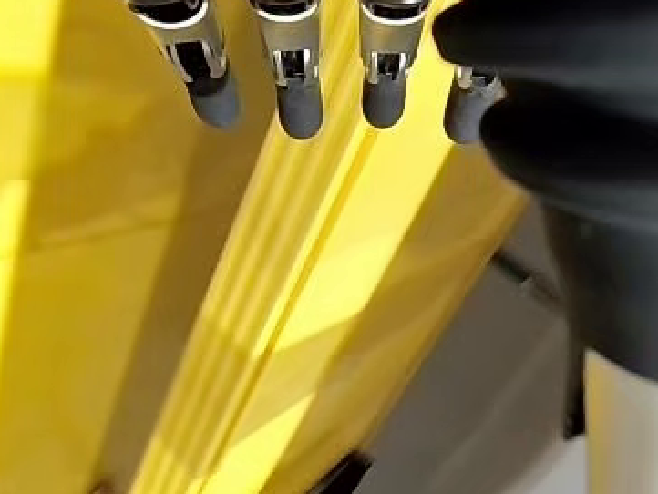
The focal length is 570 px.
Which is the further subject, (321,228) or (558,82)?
(321,228)

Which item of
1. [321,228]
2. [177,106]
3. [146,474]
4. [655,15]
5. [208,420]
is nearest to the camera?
[655,15]

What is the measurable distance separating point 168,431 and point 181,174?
0.47m

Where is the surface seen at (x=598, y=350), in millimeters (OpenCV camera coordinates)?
(32, 12, 69)

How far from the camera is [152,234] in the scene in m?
0.81

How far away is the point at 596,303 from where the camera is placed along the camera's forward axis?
0.218 ft

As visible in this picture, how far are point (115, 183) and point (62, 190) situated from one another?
0.07 m

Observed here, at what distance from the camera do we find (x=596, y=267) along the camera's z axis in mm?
64

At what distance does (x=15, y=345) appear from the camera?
28.60 inches

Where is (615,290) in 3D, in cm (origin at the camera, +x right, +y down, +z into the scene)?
(3.2, 0.5, 6.4)

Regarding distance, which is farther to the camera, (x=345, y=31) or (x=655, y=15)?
(x=345, y=31)

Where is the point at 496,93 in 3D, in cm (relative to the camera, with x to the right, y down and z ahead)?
(3.6, -3.3, 12.1)

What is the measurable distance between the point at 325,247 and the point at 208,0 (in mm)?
191

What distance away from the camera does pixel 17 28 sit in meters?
0.49

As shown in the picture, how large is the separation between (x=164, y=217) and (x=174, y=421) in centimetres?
48.0

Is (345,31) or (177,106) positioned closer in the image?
(345,31)

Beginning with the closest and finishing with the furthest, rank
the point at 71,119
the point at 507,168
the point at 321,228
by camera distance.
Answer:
the point at 507,168
the point at 321,228
the point at 71,119

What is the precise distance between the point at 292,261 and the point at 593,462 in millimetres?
214

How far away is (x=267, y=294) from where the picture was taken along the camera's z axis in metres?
0.30

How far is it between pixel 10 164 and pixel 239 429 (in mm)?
379

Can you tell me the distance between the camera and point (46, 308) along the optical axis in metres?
0.73

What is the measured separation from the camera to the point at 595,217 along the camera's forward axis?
61 mm

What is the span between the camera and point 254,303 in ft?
1.00
